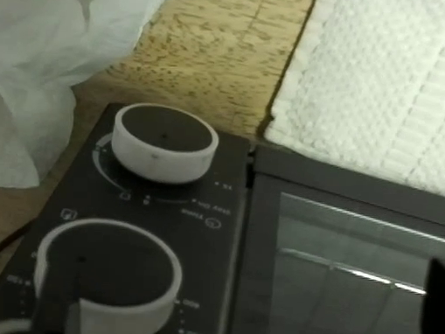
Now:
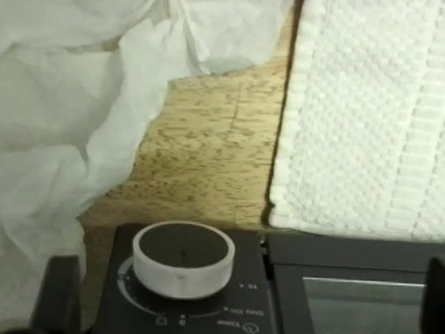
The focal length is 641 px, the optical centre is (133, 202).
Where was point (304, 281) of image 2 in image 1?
[282, 196]
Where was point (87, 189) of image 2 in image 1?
[83, 51]
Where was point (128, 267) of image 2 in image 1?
[107, 140]
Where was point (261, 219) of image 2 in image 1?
[257, 131]
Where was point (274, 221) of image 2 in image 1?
[270, 135]
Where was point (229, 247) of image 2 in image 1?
[213, 139]
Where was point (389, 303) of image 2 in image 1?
[364, 240]
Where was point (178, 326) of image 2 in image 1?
[141, 204]
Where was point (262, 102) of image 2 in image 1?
[287, 7]
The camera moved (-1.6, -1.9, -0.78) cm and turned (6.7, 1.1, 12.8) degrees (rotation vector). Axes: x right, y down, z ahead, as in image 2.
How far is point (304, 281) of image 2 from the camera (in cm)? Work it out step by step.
In image 1: (282, 196)
Lens distortion: small
Corrected for the turn = (282, 196) rotated by (-6.7, -1.1, -12.8) degrees = (273, 239)
Parallax in y = 239 - 281 = -42 px
Pixels from centre = 239 - 202 = 37 px
Depth = (focal length * move down - pixels from centre * move ahead) / parallax = (641 * (-1.9) - 37 * (-0.78)) / (-42) = (-1217.9 - (-28.86)) / (-42) = -1189.04 / (-42) = 28.3 cm
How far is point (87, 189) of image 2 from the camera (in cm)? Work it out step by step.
In image 1: (83, 51)
Lens distortion: small
Corrected for the turn = (83, 51) rotated by (-6.7, -1.1, -12.8) degrees = (48, 143)
Parallax in y = 143 - 189 = -46 px
Pixels from centre = 143 - 202 = -59 px
Depth = (focal length * move down - pixels from centre * move ahead) / parallax = (641 * (-1.9) - (-59) * (-0.78)) / (-46) = (-1217.9 - 46.02) / (-46) = -1263.92 / (-46) = 27.5 cm
